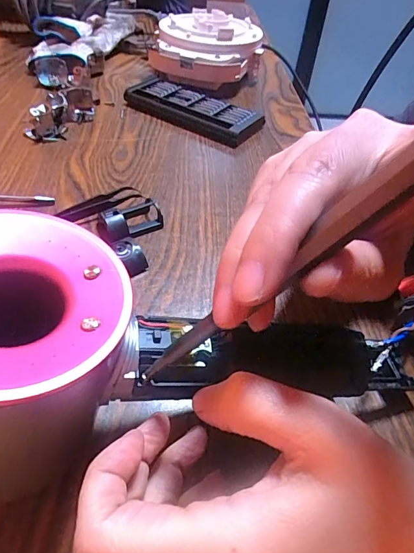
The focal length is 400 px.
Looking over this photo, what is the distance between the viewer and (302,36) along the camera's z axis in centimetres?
185.7

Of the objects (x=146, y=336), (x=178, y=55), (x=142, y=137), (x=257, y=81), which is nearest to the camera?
(x=146, y=336)

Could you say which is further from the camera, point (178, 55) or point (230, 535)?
point (178, 55)

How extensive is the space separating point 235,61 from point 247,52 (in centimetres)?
3.0

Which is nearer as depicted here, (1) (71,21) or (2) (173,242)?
(2) (173,242)

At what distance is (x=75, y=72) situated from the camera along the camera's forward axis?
0.485 metres

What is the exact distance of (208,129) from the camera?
1.373ft

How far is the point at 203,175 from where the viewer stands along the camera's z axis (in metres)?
0.370

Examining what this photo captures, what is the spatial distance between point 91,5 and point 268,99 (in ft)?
0.960

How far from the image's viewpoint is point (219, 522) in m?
0.110

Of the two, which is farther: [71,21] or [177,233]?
[71,21]

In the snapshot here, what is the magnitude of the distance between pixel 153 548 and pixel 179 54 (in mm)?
508

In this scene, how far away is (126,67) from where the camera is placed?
1.812 feet

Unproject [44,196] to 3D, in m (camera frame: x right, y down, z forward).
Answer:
(-0.133, -0.066, 0.321)

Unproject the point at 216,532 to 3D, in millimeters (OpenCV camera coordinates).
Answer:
(2, 67, 109)

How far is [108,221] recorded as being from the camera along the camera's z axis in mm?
297

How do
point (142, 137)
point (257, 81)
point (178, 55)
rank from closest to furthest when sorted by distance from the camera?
point (142, 137) → point (178, 55) → point (257, 81)

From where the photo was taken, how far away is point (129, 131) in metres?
0.420

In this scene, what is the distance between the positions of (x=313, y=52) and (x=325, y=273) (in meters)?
2.271

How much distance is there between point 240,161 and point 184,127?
8.4 cm

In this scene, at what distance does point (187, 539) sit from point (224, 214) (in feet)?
0.846

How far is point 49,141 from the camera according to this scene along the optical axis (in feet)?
1.284

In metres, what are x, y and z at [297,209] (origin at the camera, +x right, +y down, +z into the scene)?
(0.025, -0.018, 0.108)
